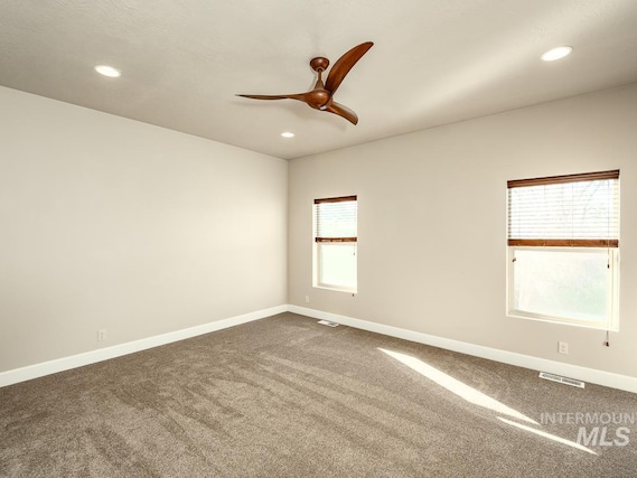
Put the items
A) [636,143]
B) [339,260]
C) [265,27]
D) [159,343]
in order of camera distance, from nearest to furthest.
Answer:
[265,27]
[636,143]
[159,343]
[339,260]

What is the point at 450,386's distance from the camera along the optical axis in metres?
2.88

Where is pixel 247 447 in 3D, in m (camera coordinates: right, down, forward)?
(-0.46, 1.36, 2.03)

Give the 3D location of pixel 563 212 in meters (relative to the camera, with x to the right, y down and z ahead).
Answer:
(2.46, -0.27, 3.16)

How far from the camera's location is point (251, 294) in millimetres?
5048

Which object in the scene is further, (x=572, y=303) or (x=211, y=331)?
(x=211, y=331)

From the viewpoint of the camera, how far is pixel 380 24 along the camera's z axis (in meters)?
2.03

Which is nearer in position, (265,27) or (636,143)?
(265,27)

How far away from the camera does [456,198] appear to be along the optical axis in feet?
12.3

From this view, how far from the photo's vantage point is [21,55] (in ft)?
7.72

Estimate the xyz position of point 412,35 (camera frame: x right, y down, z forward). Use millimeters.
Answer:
(641, -1394, 2140)

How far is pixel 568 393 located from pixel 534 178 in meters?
2.04

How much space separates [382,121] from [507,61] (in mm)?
1445

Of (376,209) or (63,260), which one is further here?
(376,209)

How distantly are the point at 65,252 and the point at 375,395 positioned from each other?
11.0 ft

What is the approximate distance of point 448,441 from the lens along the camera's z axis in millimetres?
2112

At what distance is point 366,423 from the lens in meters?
2.30

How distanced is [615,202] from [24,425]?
522cm

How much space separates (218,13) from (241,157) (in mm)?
2998

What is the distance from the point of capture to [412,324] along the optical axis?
412cm

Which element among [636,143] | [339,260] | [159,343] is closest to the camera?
[636,143]

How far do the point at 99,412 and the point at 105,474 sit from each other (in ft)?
2.58

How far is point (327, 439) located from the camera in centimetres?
212
